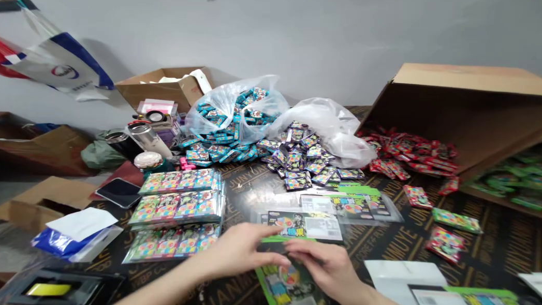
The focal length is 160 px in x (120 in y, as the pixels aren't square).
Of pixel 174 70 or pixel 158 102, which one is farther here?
pixel 174 70

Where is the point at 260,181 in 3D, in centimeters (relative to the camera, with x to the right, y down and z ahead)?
(-3.8, 13.3, 57.6)

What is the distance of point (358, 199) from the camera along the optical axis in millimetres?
519

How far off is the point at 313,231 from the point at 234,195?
0.260 metres

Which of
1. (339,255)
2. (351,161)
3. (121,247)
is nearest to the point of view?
(339,255)

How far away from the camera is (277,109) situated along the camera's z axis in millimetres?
641

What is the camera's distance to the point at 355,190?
0.551 metres

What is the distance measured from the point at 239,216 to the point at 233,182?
143 mm

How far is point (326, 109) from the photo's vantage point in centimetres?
61.3

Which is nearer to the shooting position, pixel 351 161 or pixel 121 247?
pixel 121 247

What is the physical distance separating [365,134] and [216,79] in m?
0.891

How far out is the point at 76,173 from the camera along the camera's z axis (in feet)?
4.640

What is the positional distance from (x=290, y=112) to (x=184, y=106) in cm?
45.6

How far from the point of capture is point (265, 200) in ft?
1.685

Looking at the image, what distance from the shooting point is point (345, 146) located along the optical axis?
1.909 feet

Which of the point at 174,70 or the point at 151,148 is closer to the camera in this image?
the point at 151,148

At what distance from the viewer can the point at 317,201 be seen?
0.508 m

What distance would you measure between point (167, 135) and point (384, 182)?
2.755 feet

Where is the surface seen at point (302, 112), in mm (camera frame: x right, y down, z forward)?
(109, -188, 581)

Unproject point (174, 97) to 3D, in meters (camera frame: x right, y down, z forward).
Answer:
(-0.404, -0.306, 0.629)

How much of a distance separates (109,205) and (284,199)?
0.560m

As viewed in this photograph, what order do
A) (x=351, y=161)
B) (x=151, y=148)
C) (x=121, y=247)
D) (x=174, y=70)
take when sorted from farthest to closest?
(x=174, y=70) → (x=351, y=161) → (x=151, y=148) → (x=121, y=247)

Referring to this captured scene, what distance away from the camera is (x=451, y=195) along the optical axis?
0.571m
